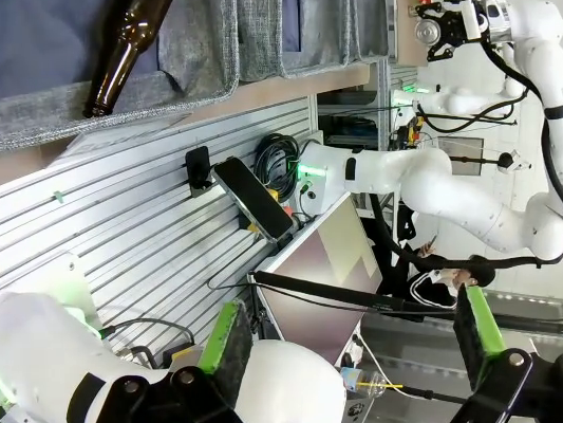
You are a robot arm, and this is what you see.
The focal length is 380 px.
(1) I want the one farther from the camera, the spot at (147,289) or the spot at (346,314).
Solution: The spot at (346,314)
(2) In terms of distance from the camera, does the spot at (302,88) exceed the spot at (88,235)? (Y/N)
Solution: Y
(3) So how far away from us is the spot at (500,5) in this picture in cm? No need to be exact.
Solution: 59 centimeters
(4) How far are the spot at (265,81) and the spot at (88,235) from each other in cm? No need to be exact.
Solution: 35 centimeters
